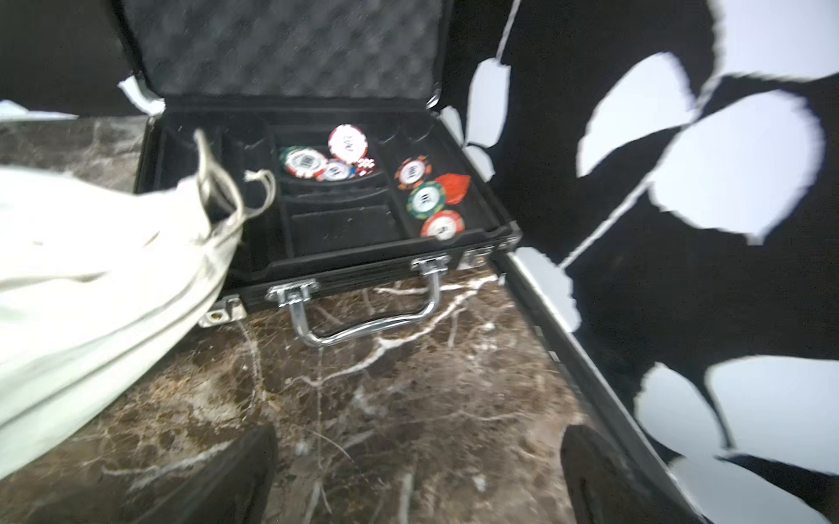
What's the approach distance from the fingertips to the cream cloth soil bag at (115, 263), in centimeters?
Around 4.3 cm
For a straight-on approach to the cream cloth soil bag, what lateral and vertical repositioning does the gripper need first, in centimeters?
Left by 12.2 cm / up by 3.8 cm
